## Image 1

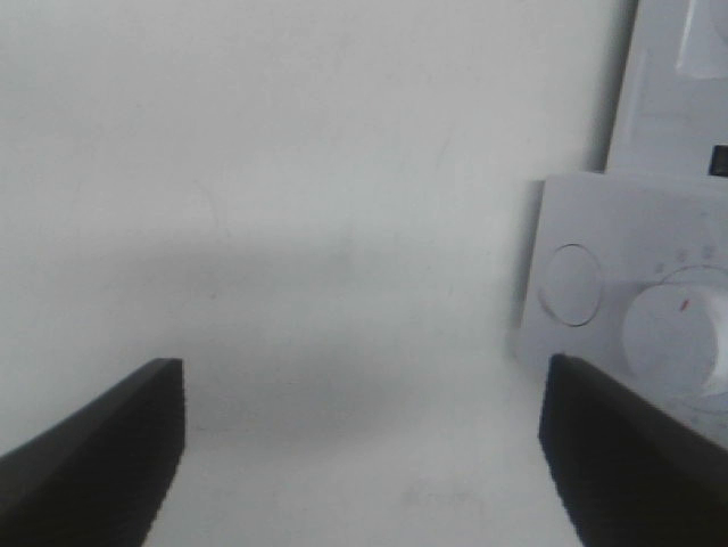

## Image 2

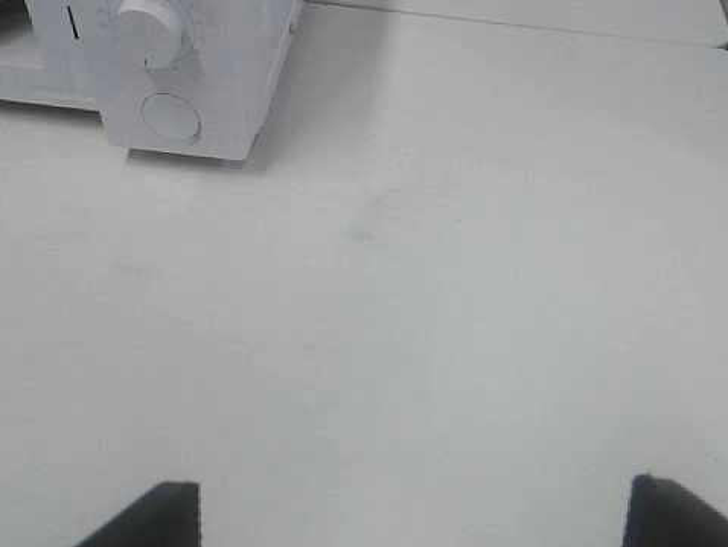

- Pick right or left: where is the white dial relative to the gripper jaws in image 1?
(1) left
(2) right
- (2)
